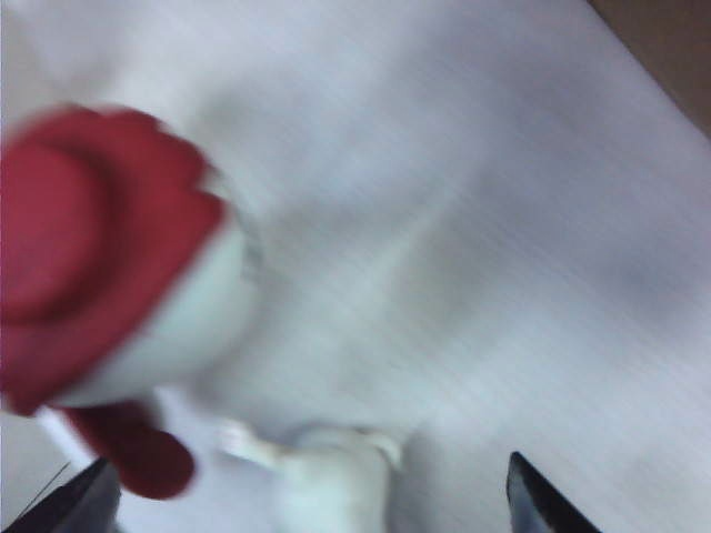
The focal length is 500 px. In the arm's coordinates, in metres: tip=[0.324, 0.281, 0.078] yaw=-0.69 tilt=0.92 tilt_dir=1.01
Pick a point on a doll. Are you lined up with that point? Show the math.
Doll: at (332, 478)
Going straight down, the gripper lands at: (356, 459)
Gap right in the image ≈ -0.007 m
Gap up in the image ≈ -0.004 m
Image right, in the arm's axes = (cos(yaw), sin(yaw)) = (cos(-0.69), sin(-0.69)) = (0.771, -0.637)
Image up, in the arm's axes = (-sin(yaw), cos(yaw)) = (0.637, 0.771)
Move = gap right · image right + gap up · image up = -0.007 · (0.771, -0.637) + (-0.004) · (0.637, 0.771) = (-0.008, 0.001) m
Goal = tip + move = (0.324, 0.281) + (-0.008, 0.001) = (0.316, 0.282) m
Length of the move = √((-0.008)² + 0.001²) = 0.008 m
Lined up (within 0.02 m)? 0.008 < 0.02, so yes
